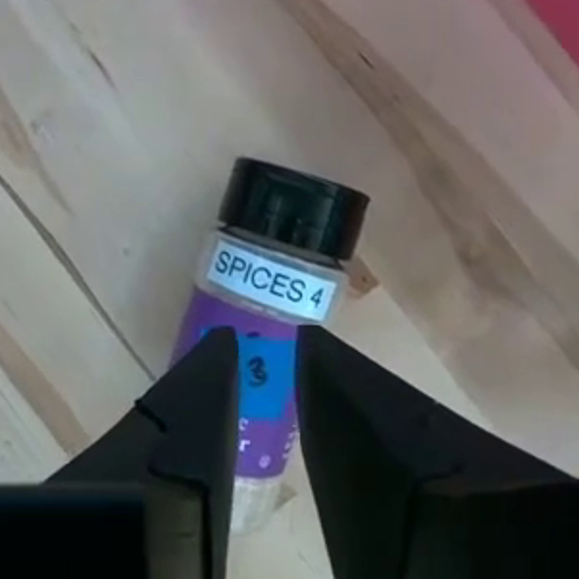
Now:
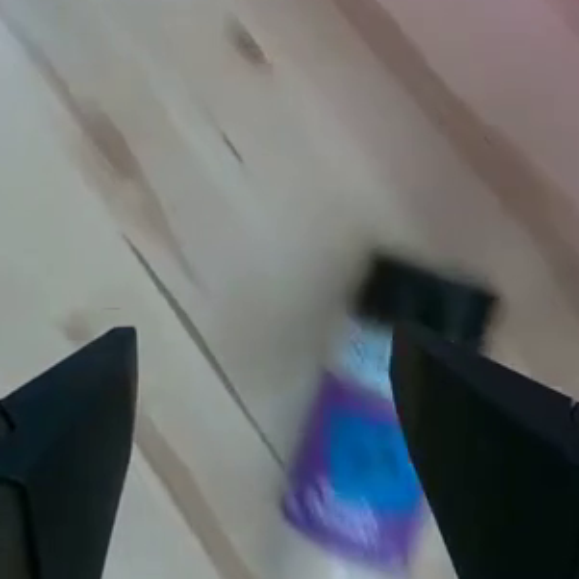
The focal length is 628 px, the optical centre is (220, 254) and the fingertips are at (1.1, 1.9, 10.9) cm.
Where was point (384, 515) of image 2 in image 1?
[255, 426]
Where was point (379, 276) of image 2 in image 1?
[248, 182]
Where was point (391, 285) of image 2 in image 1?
[260, 192]
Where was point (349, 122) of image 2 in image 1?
[217, 30]
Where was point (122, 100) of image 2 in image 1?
out of view
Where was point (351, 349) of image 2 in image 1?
[219, 262]
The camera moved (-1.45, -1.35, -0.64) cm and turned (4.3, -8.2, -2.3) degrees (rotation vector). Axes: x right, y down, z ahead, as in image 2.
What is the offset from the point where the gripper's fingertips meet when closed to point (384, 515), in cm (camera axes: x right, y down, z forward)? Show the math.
Same point in image 1: (255, 426)
Lens distortion: small
Without the rotation = (255, 426) rotated by (-4.3, 8.2, 2.3) degrees = (340, 485)
Disparity in x = 340 - 384 = -44 px
Pixels from centre = 340 - 220 = 120 px
Depth = (focal length * move right - pixels from centre * move ahead) / disparity = (628 * (-1.45) - 120 * (-0.64)) / (-44) = (-910.6 - (-76.8)) / (-44) = -833.8 / (-44) = 18.9 cm
Right of the camera = (x - centre x) * depth / focal length = (384 - 220) * 18.9 / 628 = 4.9 cm
Down from the camera = (y - centre y) * depth / focal length = (515 - 254) * 18.9 / 628 = 7.9 cm
Offset = (right, down, depth) - fingertips = (4.9, 7.9, 18.9) - (1.1, 1.9, 10.9) = (3.8, 6.0, 8.0) cm
Between the fingers? no
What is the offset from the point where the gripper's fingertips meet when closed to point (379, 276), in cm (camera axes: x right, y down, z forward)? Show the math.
Same point in image 1: (248, 182)
Lens distortion: small
Without the rotation = (248, 182) rotated by (-4.3, 8.2, 2.3) degrees = (341, 232)
Disparity in y = 232 - 276 = -44 px
Pixels from centre = 232 - 254 = -22 px
Depth = (focal length * move down - pixels from centre * move ahead) / disparity = (628 * (-1.35) - (-22) * (-0.64)) / (-44) = (-847.8 - 14.08) / (-44) = -861.88 / (-44) = 19.6 cm
Right of the camera = (x - centre x) * depth / focal length = (379 - 220) * 19.6 / 628 = 5.0 cm
Down from the camera = (y - centre y) * depth / focal length = (276 - 254) * 19.6 / 628 = 0.7 cm
Offset = (right, down, depth) - fingertips = (5.0, 0.7, 19.6) - (1.1, 1.9, 10.9) = (3.9, -1.2, 8.7) cm
Between the fingers? no
